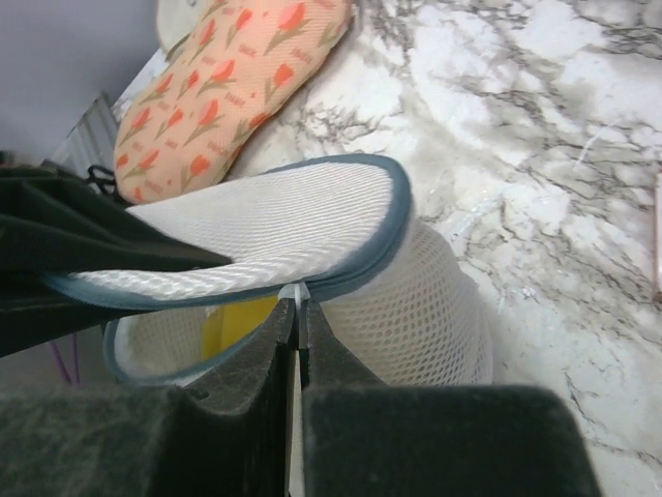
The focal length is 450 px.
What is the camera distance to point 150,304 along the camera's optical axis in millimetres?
142

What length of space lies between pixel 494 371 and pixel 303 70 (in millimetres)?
300

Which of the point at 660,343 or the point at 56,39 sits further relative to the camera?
the point at 56,39

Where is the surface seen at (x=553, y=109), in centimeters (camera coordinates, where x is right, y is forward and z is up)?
(14.9, 30.2, 9.3)

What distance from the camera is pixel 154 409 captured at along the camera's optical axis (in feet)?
0.107

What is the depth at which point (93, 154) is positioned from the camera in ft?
2.047

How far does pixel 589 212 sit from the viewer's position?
27.2cm

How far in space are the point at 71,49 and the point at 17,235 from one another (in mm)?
610

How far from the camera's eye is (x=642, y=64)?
28.2cm

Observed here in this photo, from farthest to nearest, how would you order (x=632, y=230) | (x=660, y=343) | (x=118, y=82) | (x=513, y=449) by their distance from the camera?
(x=118, y=82) → (x=632, y=230) → (x=660, y=343) → (x=513, y=449)

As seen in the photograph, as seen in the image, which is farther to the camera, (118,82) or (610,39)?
(118,82)

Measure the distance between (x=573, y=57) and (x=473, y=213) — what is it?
125 mm

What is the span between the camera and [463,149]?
32.8cm

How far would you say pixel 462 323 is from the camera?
21.6 cm

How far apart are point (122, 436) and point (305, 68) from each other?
0.417 m

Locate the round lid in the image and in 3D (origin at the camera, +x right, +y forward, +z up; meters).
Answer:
[280, 228], at (-0.020, 0.177, 0.008)

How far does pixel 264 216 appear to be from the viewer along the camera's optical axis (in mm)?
187

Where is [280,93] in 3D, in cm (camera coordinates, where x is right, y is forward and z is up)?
(-4.7, 41.7, 14.4)
